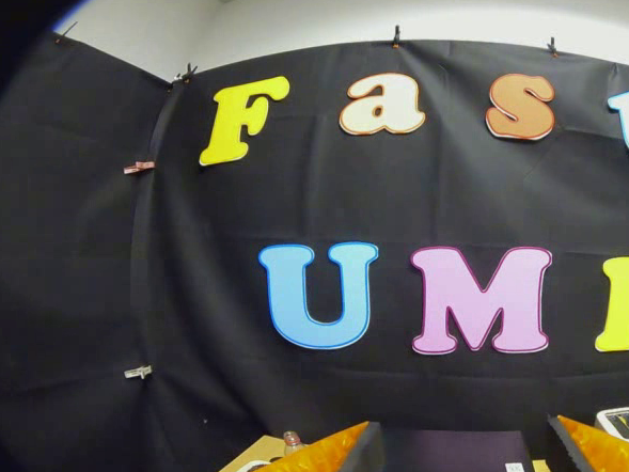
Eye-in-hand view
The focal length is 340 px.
**Question:** For the surface at (236, 63) and the surface at (508, 124), which is farther from the camera?
**Answer:** The surface at (236, 63)

**Question:** Depth to the surface at (554, 296), please. I need it in mm.
**Answer:** 698 mm

**Question:** Let me know the depth of the surface at (341, 336). I need it in mm.
**Answer:** 910 mm

**Question:** From the viewpoint of this shot, is the surface at (209, 461) under 3000 mm away? (Y/N)
**Answer:** Y

**Question:** How far away from the viewer does the surface at (539, 206) sit (mm)?
**Answer:** 738 mm

**Question:** Next, the distance between the surface at (341, 336) and the surface at (291, 97). I need it in mm.
**Answer:** 857 mm

**Question:** What's the depth of the surface at (291, 97) in this frame (mm)?
**Answer:** 1059 mm

